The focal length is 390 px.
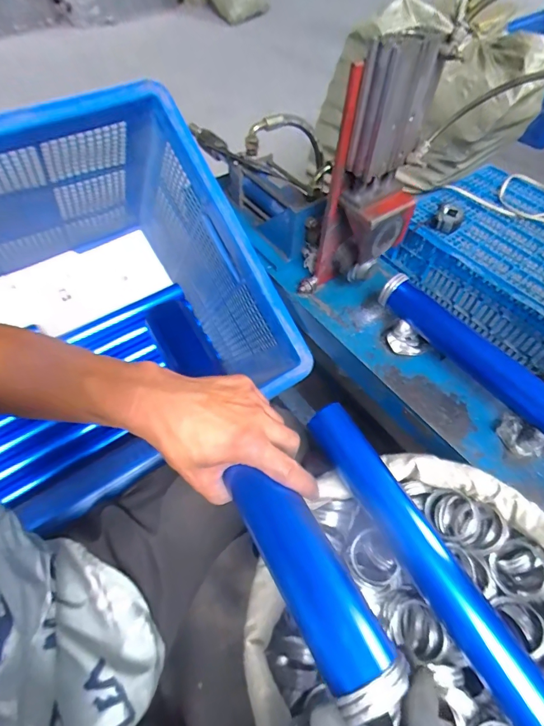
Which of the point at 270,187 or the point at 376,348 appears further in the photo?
the point at 270,187

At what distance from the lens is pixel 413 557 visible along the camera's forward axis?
18.77 inches

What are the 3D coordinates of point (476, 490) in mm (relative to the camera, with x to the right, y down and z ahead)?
(245, 152, 464)

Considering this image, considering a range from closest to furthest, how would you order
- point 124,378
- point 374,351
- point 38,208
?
point 124,378, point 374,351, point 38,208

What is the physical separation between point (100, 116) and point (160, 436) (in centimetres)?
64.0

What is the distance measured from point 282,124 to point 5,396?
2.122ft

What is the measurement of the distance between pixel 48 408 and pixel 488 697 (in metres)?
0.503

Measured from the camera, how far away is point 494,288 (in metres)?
0.909

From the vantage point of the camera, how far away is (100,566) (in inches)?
17.37

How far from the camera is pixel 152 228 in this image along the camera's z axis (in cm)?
111.6

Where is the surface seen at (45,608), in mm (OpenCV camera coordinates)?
(-208, 225, 356)

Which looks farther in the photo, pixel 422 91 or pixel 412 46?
pixel 422 91

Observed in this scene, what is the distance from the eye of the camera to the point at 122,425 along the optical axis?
295 mm

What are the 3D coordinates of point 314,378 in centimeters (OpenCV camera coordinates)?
(11.6, 4.4, 106.3)

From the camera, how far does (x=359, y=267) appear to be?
1.978 ft

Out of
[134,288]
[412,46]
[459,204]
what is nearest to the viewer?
[412,46]

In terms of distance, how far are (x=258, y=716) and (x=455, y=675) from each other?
8.05 inches

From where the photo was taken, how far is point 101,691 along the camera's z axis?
36.9 cm

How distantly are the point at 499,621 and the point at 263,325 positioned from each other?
555mm

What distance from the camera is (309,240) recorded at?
673 millimetres

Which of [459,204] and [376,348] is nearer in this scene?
[376,348]

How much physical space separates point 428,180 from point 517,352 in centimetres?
48.7

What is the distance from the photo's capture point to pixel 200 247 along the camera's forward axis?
2.898ft
